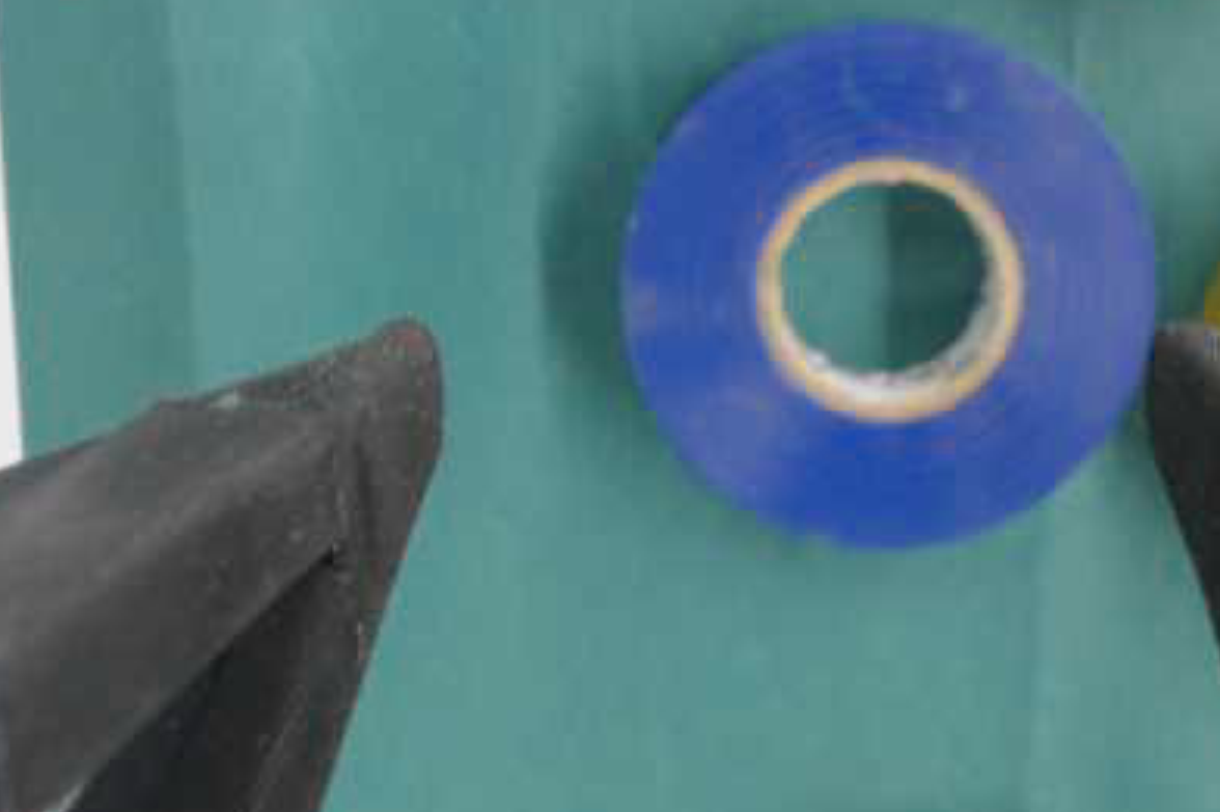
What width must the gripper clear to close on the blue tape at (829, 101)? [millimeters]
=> about 73mm
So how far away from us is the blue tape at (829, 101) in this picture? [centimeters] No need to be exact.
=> about 27cm
